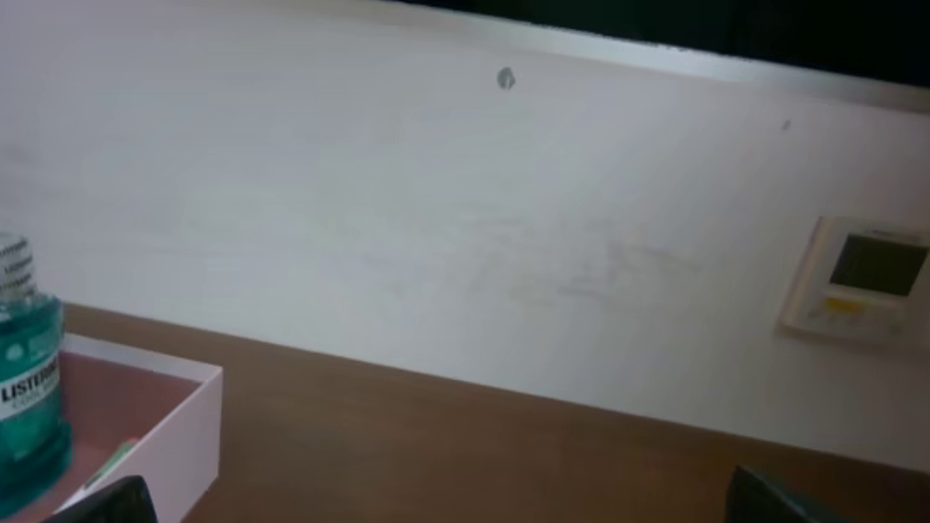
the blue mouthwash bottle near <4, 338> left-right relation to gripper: Left
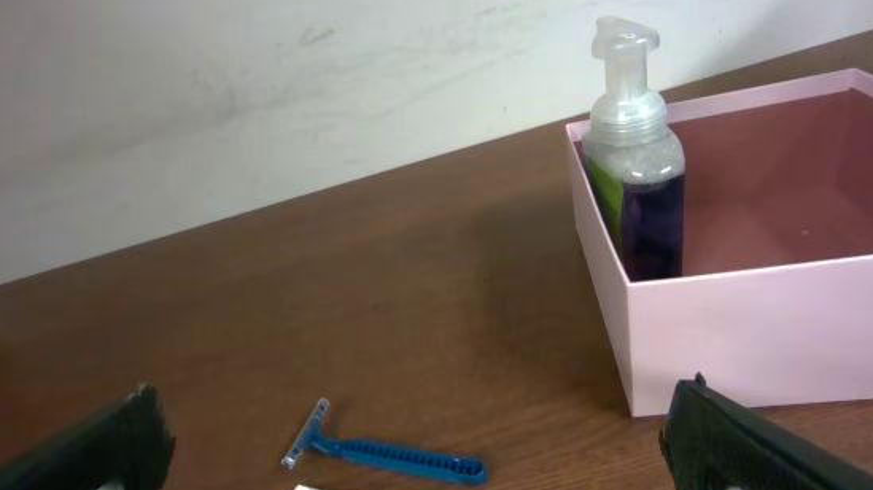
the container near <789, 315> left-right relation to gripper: Right
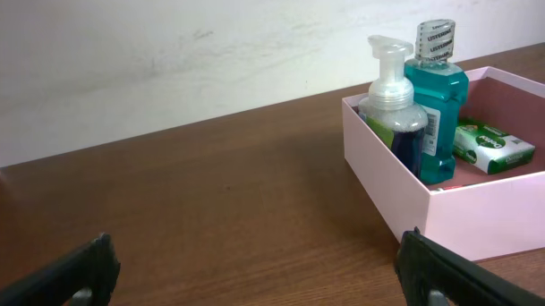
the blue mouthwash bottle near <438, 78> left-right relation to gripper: Right
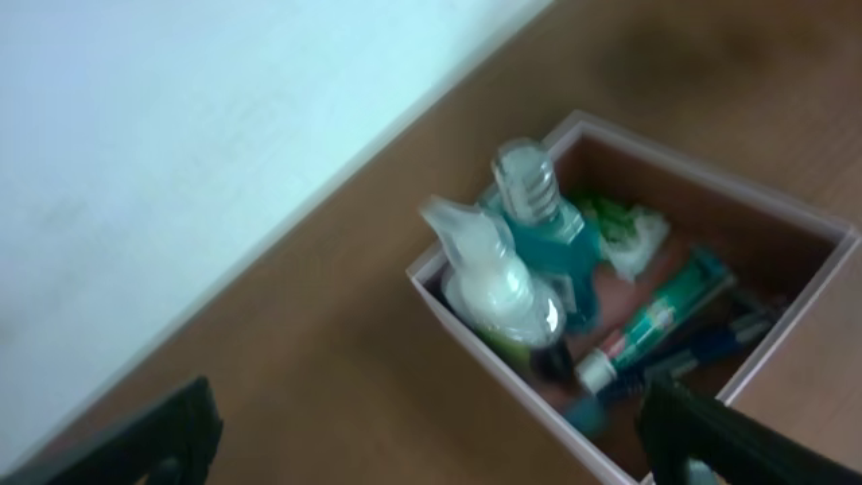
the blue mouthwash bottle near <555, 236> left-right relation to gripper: Right
